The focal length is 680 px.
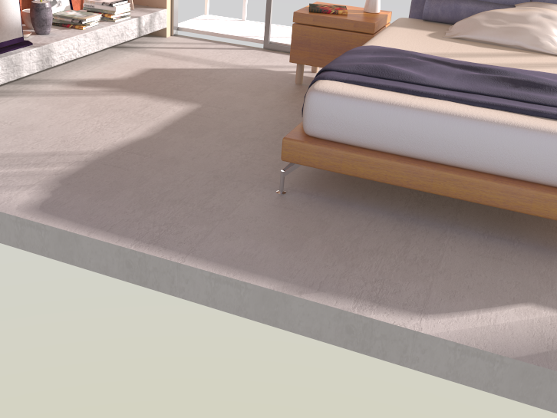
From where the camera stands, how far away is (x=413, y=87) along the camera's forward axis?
3401 millimetres

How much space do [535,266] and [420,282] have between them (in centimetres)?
59

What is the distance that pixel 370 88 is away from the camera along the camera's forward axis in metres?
3.37

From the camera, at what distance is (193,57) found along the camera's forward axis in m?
5.87

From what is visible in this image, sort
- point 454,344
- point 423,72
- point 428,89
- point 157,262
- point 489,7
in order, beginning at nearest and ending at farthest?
point 454,344 < point 157,262 < point 428,89 < point 423,72 < point 489,7

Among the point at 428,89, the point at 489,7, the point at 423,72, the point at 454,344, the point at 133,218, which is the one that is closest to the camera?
the point at 454,344

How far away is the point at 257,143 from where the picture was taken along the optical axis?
4.15 meters

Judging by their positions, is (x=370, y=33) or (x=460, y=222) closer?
(x=460, y=222)

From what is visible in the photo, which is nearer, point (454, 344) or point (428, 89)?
point (454, 344)

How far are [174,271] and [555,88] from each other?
81.3 inches

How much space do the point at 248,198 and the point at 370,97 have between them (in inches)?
31.0

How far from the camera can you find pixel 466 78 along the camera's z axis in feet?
11.6

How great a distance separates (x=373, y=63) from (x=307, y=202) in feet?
2.89

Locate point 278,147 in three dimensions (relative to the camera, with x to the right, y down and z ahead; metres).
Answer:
(0.00, -0.37, 4.11)

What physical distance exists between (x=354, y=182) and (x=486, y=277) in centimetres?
101

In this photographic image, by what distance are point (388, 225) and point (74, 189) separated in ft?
5.16

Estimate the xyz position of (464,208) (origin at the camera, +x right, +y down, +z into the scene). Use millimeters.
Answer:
(957, -5, 3549)

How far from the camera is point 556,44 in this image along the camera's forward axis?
4.36 m

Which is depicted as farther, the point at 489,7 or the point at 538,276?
the point at 489,7

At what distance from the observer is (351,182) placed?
3.73 metres

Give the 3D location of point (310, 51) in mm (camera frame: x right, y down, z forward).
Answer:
(242, -1195, 5143)

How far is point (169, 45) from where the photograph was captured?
617 centimetres

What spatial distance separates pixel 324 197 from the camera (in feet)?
11.6
